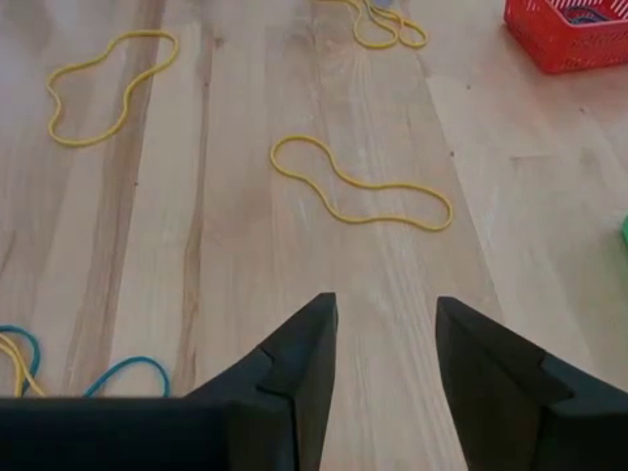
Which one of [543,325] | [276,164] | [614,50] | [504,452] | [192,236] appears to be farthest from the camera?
[614,50]

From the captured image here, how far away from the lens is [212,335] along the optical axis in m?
0.253

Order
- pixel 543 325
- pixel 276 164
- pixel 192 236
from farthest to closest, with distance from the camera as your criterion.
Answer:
pixel 276 164 > pixel 192 236 > pixel 543 325

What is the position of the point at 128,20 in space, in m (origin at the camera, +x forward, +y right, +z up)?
(0.414, -0.174, 0.203)

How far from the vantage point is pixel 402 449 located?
0.719 ft

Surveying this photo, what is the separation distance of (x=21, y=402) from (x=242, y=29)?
42.9 cm

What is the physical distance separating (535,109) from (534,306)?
0.191 meters

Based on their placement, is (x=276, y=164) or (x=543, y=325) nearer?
(x=543, y=325)

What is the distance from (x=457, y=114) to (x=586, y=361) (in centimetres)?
21.5

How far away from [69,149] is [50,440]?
341 mm

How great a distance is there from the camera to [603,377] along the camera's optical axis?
0.236 m

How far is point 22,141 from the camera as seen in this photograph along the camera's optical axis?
1.089 feet

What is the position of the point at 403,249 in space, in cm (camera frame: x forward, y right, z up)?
(28.3, 6.1, -0.9)

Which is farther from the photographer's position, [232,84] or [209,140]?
[232,84]

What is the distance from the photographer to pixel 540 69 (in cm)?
38.0

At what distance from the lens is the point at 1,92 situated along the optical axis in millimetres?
361

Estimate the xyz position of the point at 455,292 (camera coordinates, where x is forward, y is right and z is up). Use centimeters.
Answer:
(26.6, 9.2, -3.7)

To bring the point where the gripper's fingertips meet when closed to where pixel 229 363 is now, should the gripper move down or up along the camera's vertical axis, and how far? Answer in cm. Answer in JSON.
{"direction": "down", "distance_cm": 5.3}

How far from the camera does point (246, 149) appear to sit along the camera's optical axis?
1.081 ft

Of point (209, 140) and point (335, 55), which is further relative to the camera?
point (335, 55)

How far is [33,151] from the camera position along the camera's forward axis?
12.89 inches

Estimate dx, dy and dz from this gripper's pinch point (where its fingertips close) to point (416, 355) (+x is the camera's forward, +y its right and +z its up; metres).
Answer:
(0.137, 0.041, -0.052)

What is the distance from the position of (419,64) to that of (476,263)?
0.681 ft

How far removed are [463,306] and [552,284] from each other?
0.700 feet

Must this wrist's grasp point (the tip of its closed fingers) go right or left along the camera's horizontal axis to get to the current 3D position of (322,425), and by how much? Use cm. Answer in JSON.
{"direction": "left", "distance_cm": 1.8}

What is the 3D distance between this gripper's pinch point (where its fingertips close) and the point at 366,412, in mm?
145

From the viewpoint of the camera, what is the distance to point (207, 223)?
29.4 centimetres
